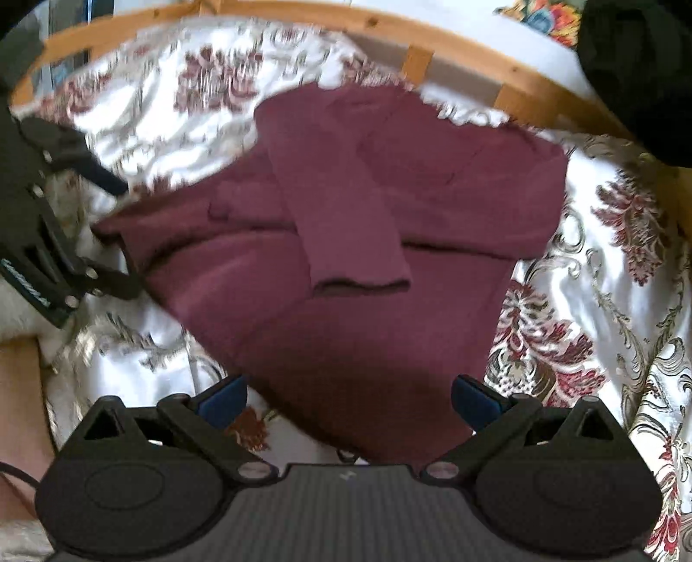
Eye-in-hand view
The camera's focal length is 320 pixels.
The depth of the spot at pixel (x=563, y=258) is 297 mm.
The image puts the spot at pixel (x=213, y=122) at a depth of 392 mm.
The image puts the spot at pixel (x=574, y=109) at a depth of 404 mm.
